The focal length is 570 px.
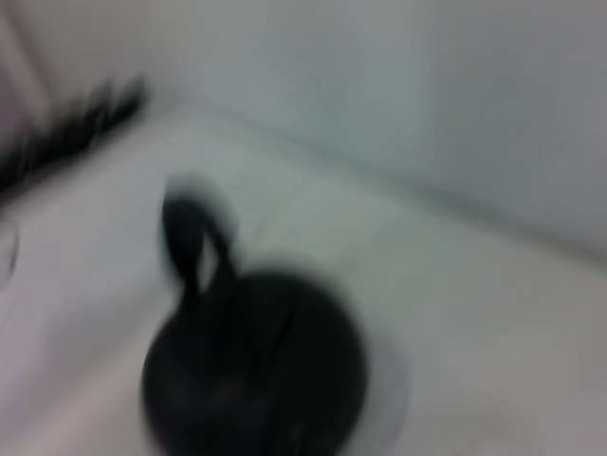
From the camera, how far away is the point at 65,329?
17.43 inches

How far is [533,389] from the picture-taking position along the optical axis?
323 millimetres

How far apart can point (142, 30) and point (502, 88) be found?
357 mm

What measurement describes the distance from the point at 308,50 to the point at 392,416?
260mm

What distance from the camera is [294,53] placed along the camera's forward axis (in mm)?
436

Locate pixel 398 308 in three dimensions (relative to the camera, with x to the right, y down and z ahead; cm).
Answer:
(6.2, 5.5, 39.9)

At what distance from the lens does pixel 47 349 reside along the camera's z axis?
0.433 meters

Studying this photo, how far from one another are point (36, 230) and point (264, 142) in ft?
0.743

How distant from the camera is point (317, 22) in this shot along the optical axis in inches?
15.72

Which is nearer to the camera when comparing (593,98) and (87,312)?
(593,98)

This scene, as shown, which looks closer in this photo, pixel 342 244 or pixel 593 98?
pixel 593 98

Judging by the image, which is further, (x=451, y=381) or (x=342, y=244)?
(x=342, y=244)

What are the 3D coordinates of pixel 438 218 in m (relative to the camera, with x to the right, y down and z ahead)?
(0.099, -0.008, 0.444)

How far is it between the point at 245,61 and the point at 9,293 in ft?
0.898

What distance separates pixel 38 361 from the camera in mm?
427

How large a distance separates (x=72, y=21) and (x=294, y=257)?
381 millimetres

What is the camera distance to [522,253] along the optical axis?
0.399 m

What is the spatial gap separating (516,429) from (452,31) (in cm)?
22.6

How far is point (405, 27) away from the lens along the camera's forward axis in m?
0.356

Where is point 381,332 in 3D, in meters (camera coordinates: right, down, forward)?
(0.048, 0.069, 0.385)

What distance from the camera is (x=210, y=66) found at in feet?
1.692
